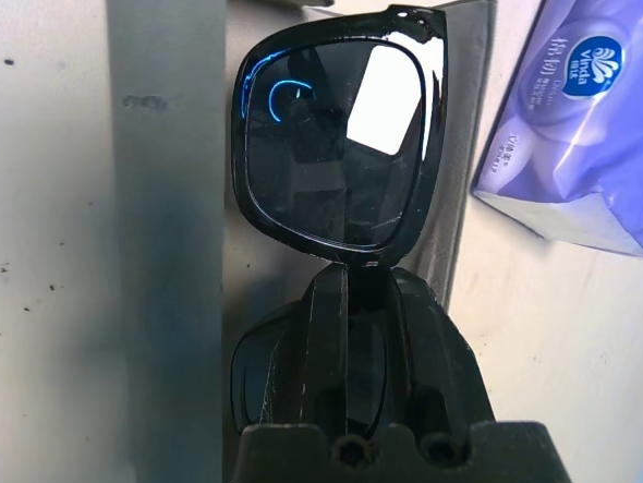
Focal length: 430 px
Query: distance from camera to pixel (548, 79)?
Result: 18.9 centimeters.
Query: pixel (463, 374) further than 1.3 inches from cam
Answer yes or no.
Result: Yes.
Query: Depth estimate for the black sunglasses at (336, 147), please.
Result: 10.8 centimeters.
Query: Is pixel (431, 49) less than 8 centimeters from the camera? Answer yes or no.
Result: No.
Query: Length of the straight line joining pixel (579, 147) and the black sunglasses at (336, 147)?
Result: 12.5 centimeters.
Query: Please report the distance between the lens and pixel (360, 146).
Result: 10.8 centimeters.
